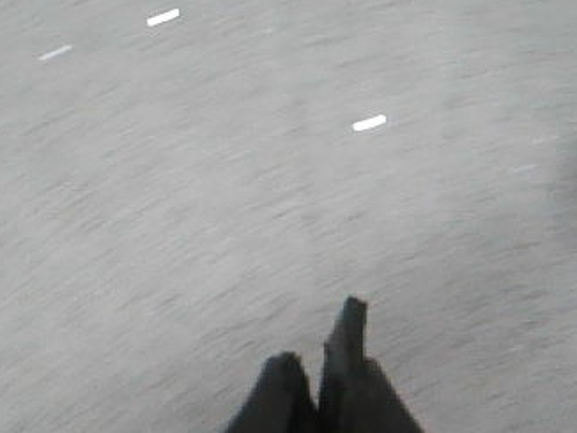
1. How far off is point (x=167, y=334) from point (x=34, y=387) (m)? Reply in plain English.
Looks like 0.061 m.
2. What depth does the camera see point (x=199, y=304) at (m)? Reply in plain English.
It's roughly 0.387 m from the lens.
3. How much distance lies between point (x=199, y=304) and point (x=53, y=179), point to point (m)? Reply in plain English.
Roughly 0.096 m in a straight line.
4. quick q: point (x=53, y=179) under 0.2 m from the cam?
No.
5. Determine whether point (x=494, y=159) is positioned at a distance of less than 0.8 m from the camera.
Yes.
